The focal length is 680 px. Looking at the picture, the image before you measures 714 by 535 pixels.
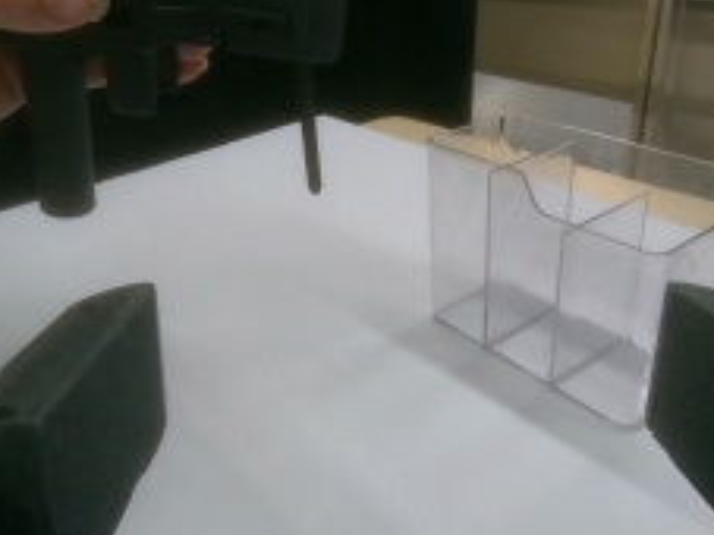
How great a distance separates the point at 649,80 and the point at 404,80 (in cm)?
74.3

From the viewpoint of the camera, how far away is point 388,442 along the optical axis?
0.30 metres

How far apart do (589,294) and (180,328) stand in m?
0.22

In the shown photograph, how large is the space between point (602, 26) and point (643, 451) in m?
1.84

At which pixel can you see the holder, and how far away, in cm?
[570, 256], 28.5 cm

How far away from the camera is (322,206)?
0.52 metres

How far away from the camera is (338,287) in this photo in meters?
0.41

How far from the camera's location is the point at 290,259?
44.6 centimetres

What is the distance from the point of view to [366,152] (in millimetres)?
609

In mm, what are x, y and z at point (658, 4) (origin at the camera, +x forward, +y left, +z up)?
(1732, -758, 659)

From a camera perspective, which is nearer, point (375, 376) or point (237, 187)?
point (375, 376)

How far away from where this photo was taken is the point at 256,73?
1207 mm

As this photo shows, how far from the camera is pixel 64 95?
0.28 metres

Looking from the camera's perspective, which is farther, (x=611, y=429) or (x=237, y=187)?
(x=237, y=187)

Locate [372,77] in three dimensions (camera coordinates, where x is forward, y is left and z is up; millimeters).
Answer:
(1451, -33, 401)

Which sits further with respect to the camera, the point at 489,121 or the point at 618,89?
the point at 618,89

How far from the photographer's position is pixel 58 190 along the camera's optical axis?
0.30 m

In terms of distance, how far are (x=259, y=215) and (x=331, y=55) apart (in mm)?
251
